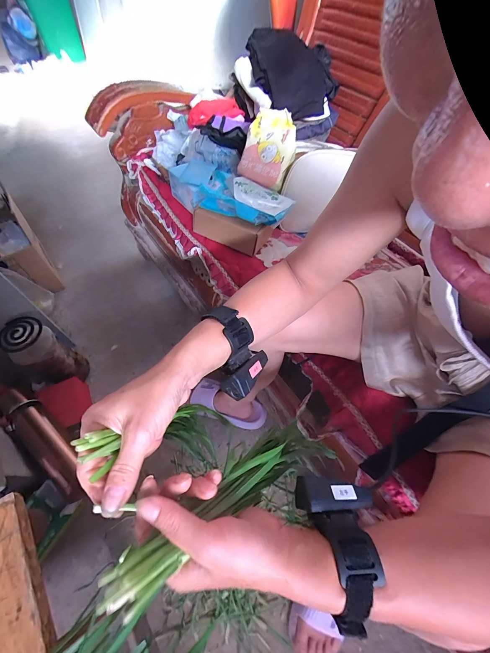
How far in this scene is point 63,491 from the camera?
583mm

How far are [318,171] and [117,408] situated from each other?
787 mm

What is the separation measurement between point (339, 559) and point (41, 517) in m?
0.65

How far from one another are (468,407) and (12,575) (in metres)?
0.55

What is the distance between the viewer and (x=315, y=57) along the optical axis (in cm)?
78.2

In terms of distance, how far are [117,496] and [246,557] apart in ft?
0.35

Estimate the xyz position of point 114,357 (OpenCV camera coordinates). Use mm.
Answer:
(-450, 107, 927)

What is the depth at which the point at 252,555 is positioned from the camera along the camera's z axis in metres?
0.20

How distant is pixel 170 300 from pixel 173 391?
88.0 centimetres

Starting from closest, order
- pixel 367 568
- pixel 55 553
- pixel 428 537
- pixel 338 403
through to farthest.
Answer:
pixel 367 568 < pixel 428 537 < pixel 338 403 < pixel 55 553

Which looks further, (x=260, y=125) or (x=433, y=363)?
(x=260, y=125)

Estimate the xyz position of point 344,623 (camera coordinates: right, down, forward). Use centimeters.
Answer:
(7.5, 22.3, 20.1)

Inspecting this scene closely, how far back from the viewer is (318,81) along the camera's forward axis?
29.09 inches

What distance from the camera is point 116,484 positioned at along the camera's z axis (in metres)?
0.21

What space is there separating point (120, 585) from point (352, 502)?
7.98 inches

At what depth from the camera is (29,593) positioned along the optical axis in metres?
0.20

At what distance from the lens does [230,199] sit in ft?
2.07

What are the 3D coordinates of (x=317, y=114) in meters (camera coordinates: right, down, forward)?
(0.209, -0.609, 0.769)

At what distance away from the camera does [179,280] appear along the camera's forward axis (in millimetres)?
906

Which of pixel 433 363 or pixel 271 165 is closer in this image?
pixel 433 363

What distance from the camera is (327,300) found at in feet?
1.35

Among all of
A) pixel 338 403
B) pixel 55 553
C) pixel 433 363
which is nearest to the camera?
pixel 433 363

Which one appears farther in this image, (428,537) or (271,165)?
(271,165)
